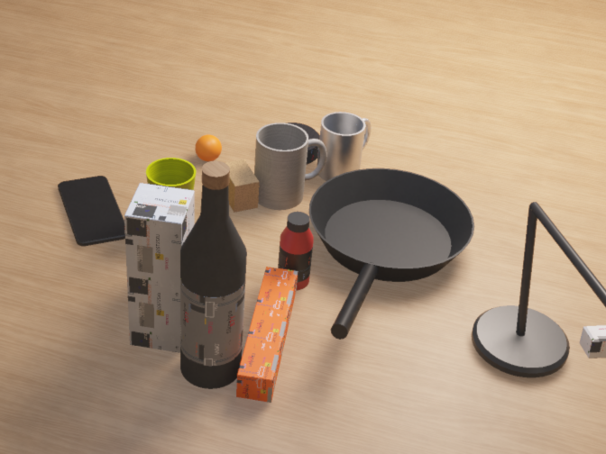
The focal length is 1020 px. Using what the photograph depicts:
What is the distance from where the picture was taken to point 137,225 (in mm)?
1171

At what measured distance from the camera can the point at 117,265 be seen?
1.413m

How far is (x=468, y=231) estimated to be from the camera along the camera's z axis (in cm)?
147.1

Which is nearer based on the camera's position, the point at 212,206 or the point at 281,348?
the point at 212,206

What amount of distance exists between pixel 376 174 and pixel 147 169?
36.2 cm

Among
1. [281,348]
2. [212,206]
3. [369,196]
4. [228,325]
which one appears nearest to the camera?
[212,206]

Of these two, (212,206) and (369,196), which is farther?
(369,196)

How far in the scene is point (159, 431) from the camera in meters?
1.183

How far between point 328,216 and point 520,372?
1.276 ft

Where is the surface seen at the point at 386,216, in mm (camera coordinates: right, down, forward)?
(126, -16, 1542)

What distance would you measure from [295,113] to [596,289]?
2.588ft

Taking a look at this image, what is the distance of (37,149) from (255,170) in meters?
0.369

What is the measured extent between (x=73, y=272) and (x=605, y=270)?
2.489ft

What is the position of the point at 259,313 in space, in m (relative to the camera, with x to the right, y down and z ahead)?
(-0.056, 0.110, 1.299)

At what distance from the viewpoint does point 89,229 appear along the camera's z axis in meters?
1.459

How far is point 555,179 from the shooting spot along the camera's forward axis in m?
1.662

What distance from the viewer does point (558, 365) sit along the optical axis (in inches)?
51.25

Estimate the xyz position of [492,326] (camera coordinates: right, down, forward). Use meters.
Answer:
(0.249, 0.131, 1.344)

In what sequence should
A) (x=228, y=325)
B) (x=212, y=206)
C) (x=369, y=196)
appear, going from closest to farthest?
(x=212, y=206), (x=228, y=325), (x=369, y=196)

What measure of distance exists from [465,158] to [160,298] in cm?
66.6

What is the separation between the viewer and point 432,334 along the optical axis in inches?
53.14

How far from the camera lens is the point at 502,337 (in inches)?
52.34
